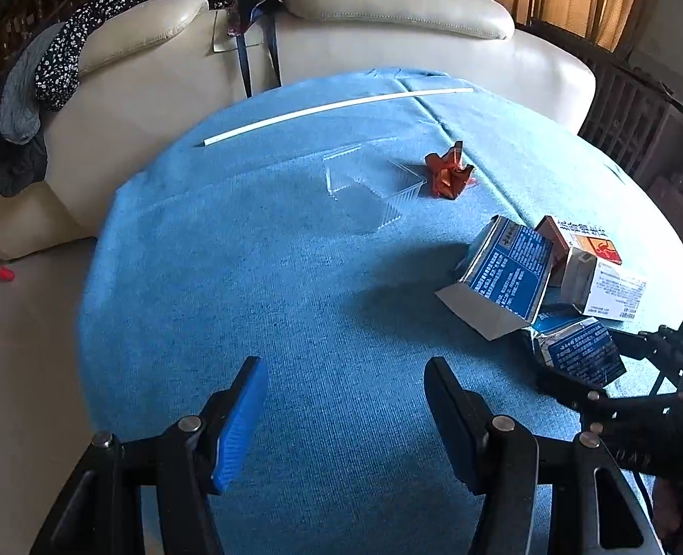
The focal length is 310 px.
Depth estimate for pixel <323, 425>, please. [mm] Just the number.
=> 164
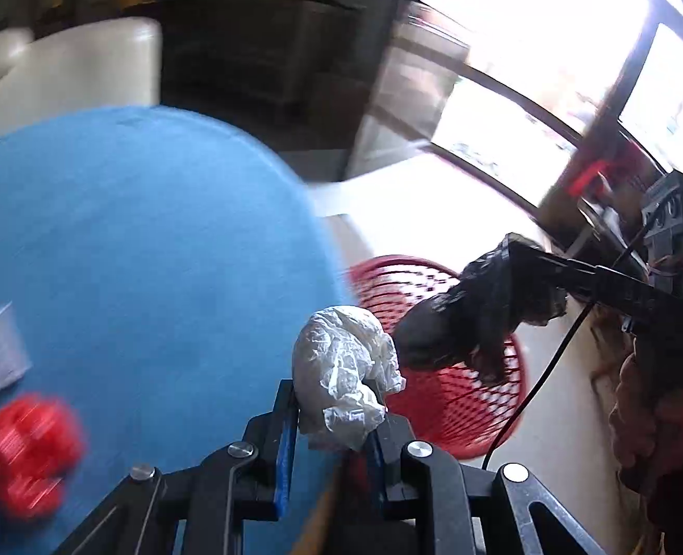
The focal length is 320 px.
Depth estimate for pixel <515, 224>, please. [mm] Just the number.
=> 1742
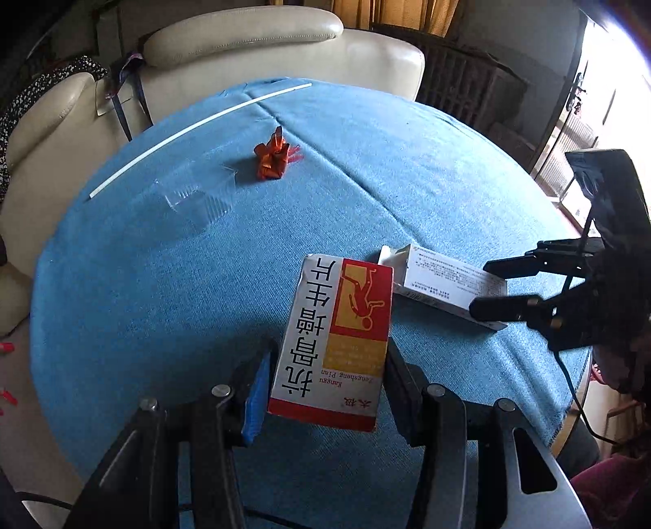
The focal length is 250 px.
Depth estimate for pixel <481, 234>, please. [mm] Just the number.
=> 236
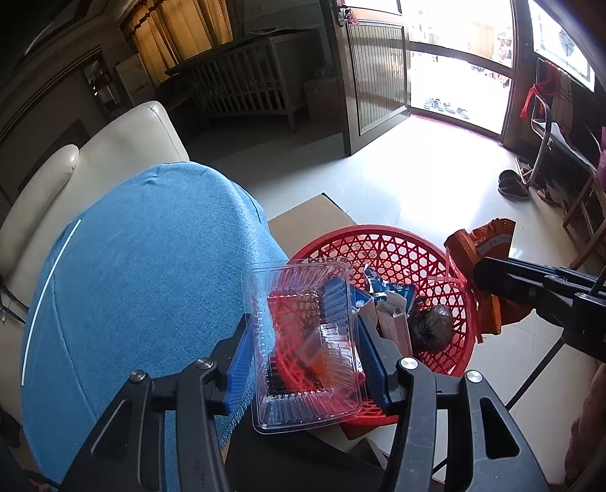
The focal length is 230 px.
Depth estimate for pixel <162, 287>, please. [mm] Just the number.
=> 246
